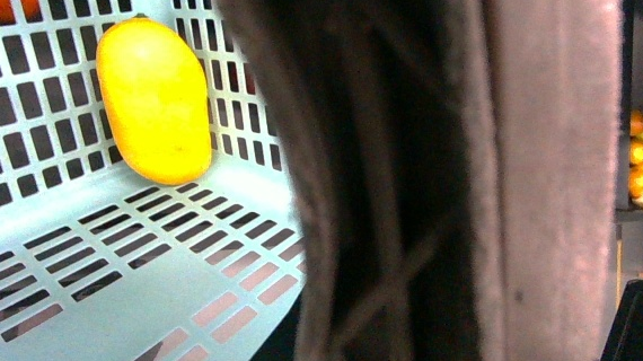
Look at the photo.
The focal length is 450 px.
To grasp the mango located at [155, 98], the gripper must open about 6.1 centimetres.
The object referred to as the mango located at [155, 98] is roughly 10.8 centimetres long.
